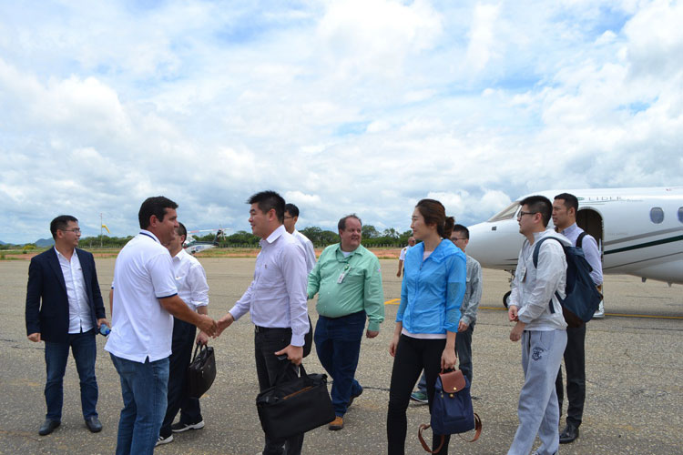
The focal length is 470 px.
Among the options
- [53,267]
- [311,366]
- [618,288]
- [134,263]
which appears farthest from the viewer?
[618,288]

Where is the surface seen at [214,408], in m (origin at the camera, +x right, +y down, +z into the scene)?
(-1.28, 1.82, 4.70)

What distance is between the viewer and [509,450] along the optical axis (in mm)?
3363

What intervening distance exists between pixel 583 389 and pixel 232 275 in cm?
2058

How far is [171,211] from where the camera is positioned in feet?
9.98

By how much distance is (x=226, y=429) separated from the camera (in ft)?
13.7

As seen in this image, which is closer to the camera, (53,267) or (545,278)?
(545,278)

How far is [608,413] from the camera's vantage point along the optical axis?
451cm

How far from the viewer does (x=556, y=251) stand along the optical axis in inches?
126

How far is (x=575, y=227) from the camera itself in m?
4.43

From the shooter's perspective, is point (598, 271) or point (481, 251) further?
point (481, 251)

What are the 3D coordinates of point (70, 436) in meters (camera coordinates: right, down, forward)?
(-2.35, 1.81, 4.05)

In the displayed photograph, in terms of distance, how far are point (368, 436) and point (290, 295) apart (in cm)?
162

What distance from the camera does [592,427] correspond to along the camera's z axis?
419cm

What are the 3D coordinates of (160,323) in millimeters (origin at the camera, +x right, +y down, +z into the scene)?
(-1110, 590, 2873)

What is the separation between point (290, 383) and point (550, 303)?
1882mm

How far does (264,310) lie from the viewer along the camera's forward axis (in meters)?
3.38

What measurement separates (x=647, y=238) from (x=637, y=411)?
7.21m

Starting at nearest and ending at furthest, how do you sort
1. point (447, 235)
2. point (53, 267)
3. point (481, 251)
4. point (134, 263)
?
1. point (134, 263)
2. point (447, 235)
3. point (53, 267)
4. point (481, 251)

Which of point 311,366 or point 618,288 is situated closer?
point 311,366

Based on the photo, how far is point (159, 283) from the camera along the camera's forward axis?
279 centimetres

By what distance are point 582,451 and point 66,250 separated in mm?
4779

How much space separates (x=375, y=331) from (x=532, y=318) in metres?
1.63
